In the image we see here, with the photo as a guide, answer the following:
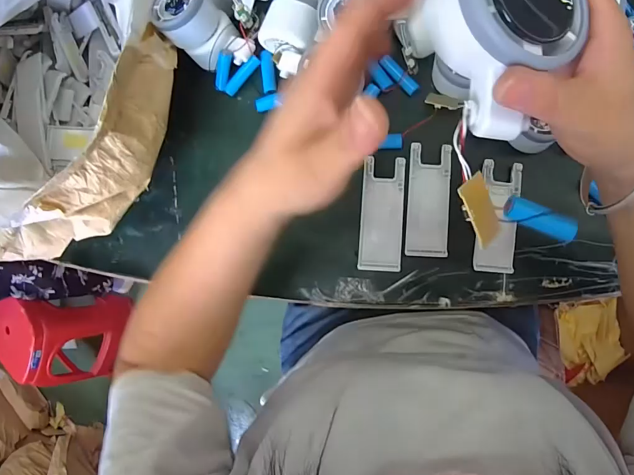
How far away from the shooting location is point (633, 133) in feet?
0.421

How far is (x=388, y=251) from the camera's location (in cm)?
35.6

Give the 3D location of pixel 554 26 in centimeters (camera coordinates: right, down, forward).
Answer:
(8.8, -7.7, 10.7)

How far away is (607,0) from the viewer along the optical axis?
0.347 feet

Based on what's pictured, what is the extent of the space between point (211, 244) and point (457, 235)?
0.759 ft

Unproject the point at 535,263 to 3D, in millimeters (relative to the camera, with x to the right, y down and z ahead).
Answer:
(211, 32, 335)

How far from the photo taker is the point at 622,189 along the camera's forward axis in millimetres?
156

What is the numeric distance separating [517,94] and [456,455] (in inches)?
7.56

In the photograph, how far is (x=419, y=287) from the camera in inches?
13.97

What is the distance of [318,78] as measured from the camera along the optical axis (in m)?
0.164

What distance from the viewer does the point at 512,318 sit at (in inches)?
18.67

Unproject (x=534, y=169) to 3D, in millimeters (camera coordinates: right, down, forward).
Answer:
(210, -61, 327)

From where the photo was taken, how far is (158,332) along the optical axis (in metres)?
0.253

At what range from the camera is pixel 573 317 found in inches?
33.41
